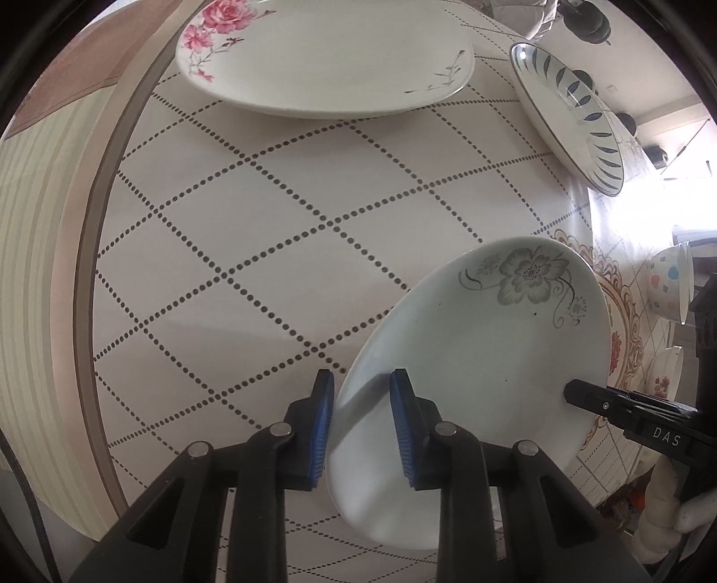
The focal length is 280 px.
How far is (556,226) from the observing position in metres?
0.172

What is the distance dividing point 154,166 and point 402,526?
0.254m

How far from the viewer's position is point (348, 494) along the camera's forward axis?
10.7 centimetres

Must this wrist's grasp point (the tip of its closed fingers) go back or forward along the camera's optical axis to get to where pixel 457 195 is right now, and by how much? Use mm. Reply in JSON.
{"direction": "forward", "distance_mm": 22}

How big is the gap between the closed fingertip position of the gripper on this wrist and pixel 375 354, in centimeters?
2.9

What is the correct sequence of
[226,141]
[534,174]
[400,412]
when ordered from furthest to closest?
[534,174] → [226,141] → [400,412]

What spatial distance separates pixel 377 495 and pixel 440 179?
18.0cm

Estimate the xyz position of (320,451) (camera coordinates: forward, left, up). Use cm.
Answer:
(7.7, 1.3, -4.6)

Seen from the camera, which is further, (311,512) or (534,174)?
(534,174)

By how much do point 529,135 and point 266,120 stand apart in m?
0.204

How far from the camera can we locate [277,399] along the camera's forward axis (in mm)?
136

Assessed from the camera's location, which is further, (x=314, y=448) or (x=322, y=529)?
(x=322, y=529)

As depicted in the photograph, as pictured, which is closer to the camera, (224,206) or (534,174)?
(224,206)

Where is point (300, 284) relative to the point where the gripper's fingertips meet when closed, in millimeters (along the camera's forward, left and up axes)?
(6, 30, 45)

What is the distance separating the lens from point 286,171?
0.132 meters

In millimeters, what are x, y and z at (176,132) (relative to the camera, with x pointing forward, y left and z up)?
(116, 115, 108)

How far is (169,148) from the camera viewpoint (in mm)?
116

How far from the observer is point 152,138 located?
0.370 feet

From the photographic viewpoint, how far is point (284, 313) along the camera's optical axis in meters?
0.136

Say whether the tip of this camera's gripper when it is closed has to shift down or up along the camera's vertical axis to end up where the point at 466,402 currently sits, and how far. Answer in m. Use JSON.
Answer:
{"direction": "down", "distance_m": 0.021}

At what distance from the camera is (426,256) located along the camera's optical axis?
149 millimetres

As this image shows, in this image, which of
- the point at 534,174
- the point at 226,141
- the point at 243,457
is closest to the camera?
the point at 243,457

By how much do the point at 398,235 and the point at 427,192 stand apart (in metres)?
0.034

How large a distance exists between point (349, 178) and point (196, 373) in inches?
5.37

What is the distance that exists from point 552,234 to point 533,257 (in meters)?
0.090

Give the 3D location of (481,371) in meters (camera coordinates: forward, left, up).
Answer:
(0.142, -0.069, -0.038)

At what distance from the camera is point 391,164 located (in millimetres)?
144
